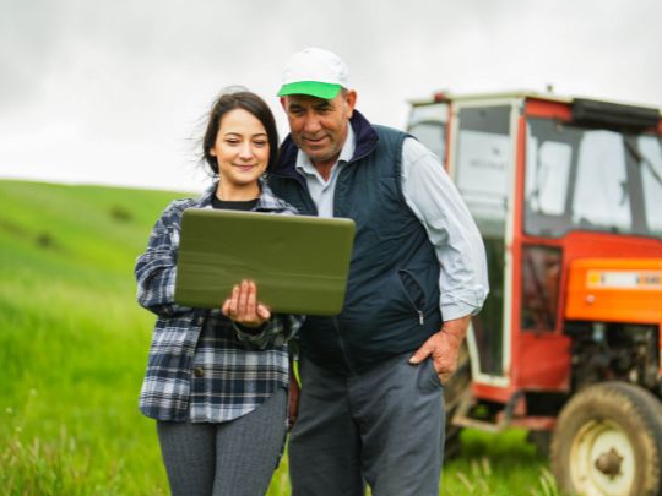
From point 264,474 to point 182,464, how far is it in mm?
248

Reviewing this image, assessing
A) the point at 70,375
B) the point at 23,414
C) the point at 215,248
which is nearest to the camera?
the point at 215,248

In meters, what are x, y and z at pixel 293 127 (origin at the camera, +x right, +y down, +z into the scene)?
(-0.12, -0.39, 3.55)

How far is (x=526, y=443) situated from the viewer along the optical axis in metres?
8.96

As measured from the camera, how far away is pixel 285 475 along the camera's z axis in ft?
19.4

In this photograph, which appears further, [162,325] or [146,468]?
[146,468]

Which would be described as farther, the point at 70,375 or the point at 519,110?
the point at 70,375

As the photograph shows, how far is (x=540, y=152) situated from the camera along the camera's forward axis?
6.78m

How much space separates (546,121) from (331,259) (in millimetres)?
3997

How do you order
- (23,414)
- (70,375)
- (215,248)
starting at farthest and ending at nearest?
1. (70,375)
2. (23,414)
3. (215,248)

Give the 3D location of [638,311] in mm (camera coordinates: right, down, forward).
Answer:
(1827, 379, 6473)

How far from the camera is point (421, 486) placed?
12.1 feet

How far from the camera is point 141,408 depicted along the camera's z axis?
3266mm

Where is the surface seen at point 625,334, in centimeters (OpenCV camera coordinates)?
(181, 53, 668)

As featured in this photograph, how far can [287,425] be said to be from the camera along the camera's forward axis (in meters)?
3.48

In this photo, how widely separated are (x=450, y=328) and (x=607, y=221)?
11.9 feet

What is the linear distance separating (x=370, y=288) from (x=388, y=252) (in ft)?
0.43

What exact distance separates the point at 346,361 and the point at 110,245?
35005 mm

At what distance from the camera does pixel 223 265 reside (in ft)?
10.1

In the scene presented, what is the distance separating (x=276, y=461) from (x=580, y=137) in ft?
13.7

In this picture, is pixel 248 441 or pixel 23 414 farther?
pixel 23 414

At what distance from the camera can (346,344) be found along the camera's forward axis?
143 inches

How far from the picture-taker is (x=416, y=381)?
3646 millimetres
